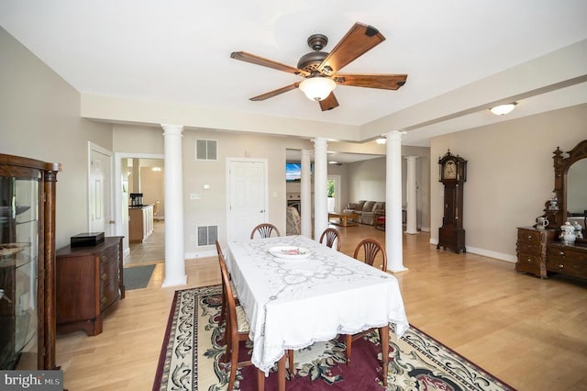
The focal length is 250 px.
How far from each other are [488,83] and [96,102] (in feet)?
14.9

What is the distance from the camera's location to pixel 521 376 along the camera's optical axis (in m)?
1.79

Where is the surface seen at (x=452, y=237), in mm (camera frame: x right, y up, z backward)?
(3326, -872, -5281)

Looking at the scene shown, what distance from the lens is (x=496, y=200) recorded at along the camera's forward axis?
484cm

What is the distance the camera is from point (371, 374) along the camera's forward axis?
1.80 meters

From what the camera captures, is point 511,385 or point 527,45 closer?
point 511,385

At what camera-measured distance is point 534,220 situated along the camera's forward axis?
430cm

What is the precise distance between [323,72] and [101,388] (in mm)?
2686

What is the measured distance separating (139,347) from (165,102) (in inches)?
113

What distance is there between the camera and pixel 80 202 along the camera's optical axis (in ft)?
10.1

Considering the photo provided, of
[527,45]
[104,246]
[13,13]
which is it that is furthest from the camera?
[104,246]

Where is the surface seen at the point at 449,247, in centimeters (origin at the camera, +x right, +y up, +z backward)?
(330, -109, -534)

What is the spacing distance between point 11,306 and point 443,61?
3722 mm

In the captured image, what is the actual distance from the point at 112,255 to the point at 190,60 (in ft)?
7.11

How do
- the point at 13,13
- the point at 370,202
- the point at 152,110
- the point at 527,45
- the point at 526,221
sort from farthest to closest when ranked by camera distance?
the point at 370,202
the point at 526,221
the point at 152,110
the point at 527,45
the point at 13,13

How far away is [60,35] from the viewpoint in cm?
195

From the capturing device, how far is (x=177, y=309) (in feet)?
9.30

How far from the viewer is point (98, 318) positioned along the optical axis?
2365mm

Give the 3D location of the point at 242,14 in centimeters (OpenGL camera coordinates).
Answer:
(-34, 121, -169)

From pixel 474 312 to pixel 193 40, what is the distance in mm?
3742

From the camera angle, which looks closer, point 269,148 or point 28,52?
point 28,52

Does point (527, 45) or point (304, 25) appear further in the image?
point (527, 45)

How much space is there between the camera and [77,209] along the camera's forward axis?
302 cm
